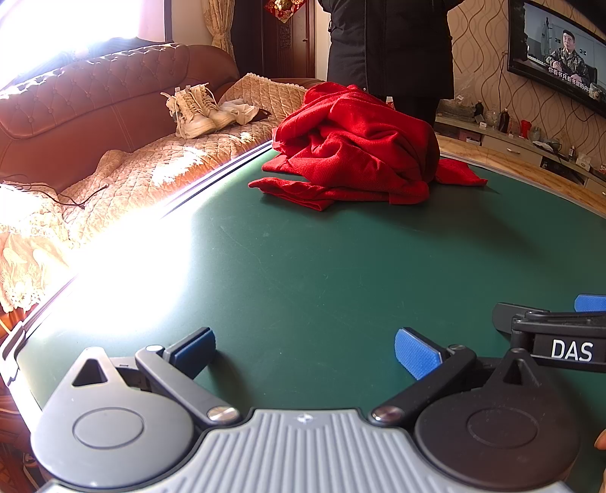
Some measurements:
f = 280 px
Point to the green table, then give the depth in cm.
(341, 273), 21.3 cm
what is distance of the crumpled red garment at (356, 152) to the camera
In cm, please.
Looks like 25.5 cm.
